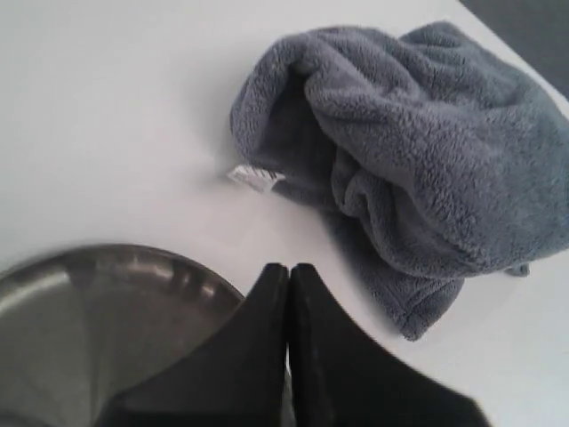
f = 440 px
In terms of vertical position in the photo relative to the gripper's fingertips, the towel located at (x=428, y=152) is further up.
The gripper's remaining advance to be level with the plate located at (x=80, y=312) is 16.2 cm.
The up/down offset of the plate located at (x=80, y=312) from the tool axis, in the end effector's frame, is 11.1 cm down.
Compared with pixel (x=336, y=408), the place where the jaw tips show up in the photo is higher.
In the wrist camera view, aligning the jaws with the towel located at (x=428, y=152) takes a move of 7.9 cm right and 1.1 cm up.
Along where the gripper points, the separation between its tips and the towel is 13.2 cm.
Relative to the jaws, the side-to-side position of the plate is 14.2 cm left.
